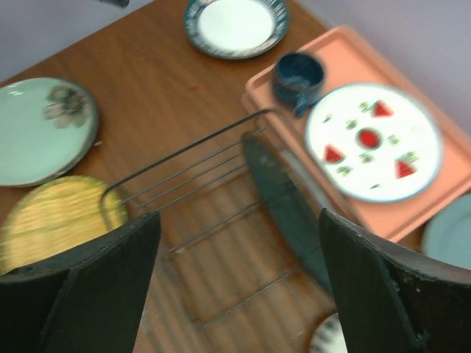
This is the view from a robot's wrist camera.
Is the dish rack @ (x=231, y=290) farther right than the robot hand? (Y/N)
N
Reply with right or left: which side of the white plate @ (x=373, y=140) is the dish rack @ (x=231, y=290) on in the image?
Left
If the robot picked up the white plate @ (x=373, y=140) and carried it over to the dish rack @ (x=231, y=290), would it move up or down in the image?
Down
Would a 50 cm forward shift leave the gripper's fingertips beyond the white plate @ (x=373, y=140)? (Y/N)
Y
